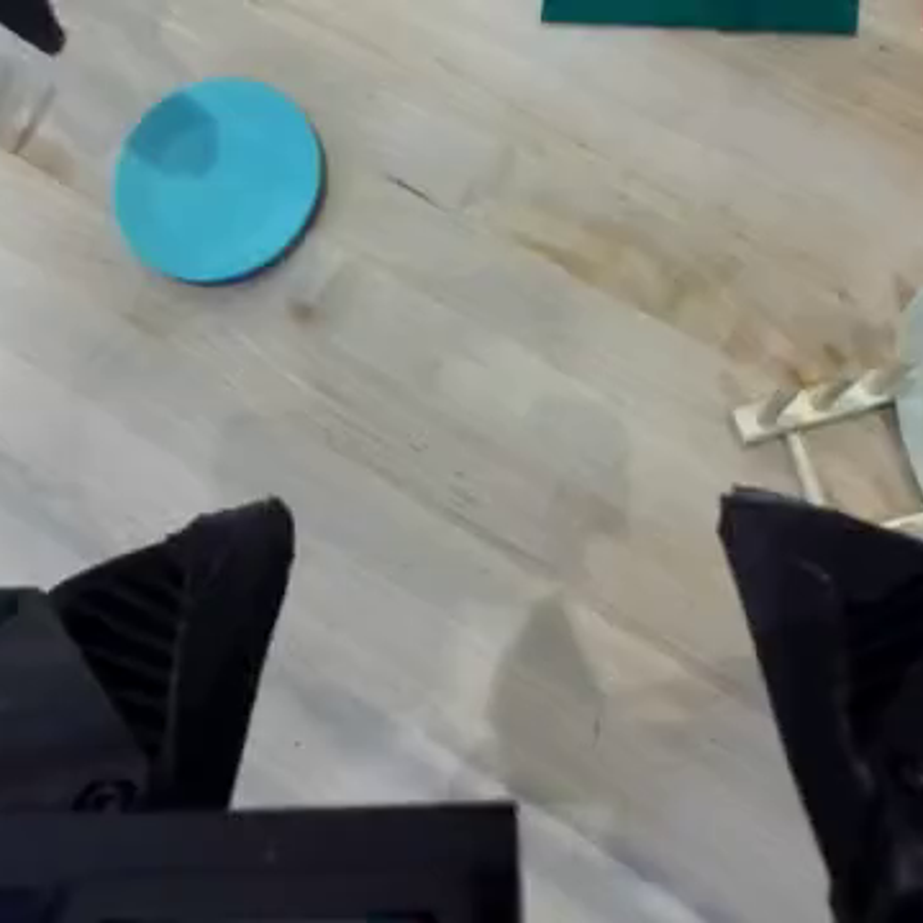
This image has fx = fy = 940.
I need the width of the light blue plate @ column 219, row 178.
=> 4.5 inches
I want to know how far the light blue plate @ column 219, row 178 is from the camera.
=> 19.6 inches
